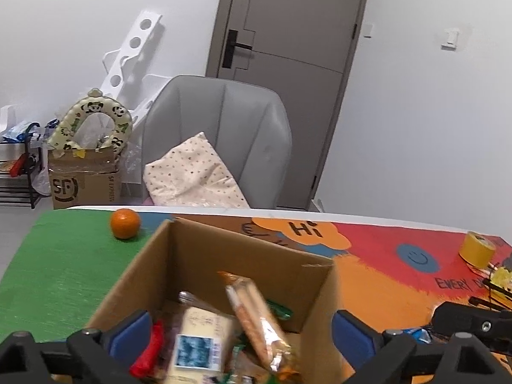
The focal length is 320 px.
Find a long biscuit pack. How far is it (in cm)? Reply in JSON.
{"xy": [256, 323], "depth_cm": 23.9}
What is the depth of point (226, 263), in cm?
29.2
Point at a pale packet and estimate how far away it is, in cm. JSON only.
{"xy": [196, 348], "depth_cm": 22.5}
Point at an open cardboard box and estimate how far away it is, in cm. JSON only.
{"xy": [246, 261], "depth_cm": 28.9}
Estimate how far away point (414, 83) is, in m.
1.222
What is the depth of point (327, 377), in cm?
20.6
